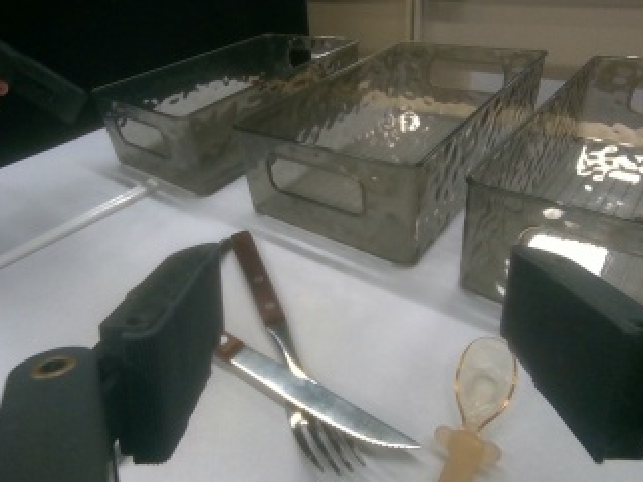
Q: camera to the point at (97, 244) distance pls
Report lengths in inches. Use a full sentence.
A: In camera coordinates, the point at (97, 244) has a depth of 14.0 inches.
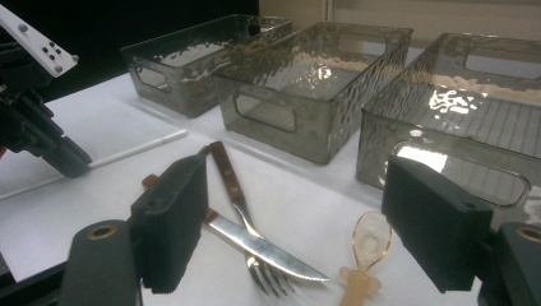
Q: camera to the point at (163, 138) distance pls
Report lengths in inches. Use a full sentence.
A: In camera coordinates, the point at (163, 138) has a depth of 14.1 inches.
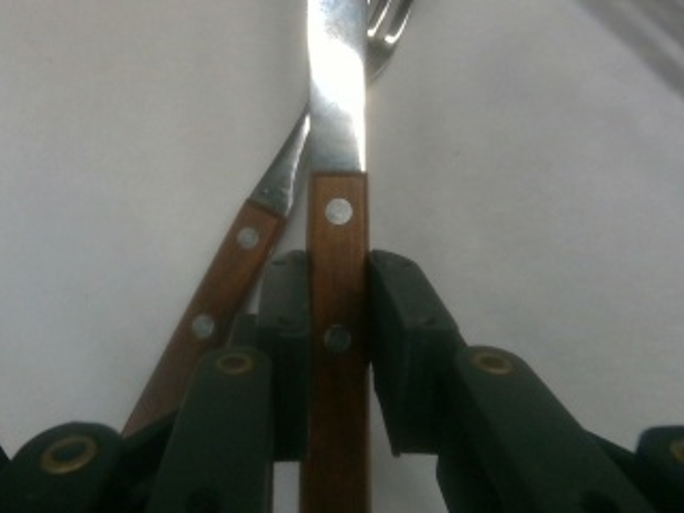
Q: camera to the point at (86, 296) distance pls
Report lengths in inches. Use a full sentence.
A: In camera coordinates, the point at (86, 296) has a depth of 5.2 inches.
